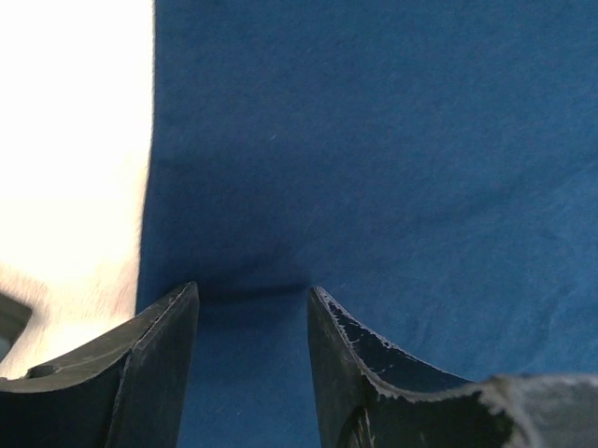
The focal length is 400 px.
Checking: how far is the shirt at pixel x=431, y=168 from my camera right now in inches? -> 6.1 in from the camera.
How far into the scene is the spot at x=458, y=86, counting from the camera in inches? -> 5.7 in, roughly.
How far is the spot at x=489, y=193 beyond the spot at x=184, y=185 as seen from the camera in inches? -> It's 1.3 in deeper.
I want the one farther from the camera, the spot at x=228, y=69 or the spot at x=455, y=267. -> The spot at x=455, y=267 is farther.
From the camera, how far is the spot at x=78, y=129 in inches? -> Roughly 4.7 in from the viewpoint.
How far is the spot at x=177, y=225 from me, looking through this camera in inches? -> Roughly 5.4 in from the viewpoint.
The spot at x=489, y=193 from the spot at x=177, y=225, distance in inches? -> Straight line: 4.8 in.
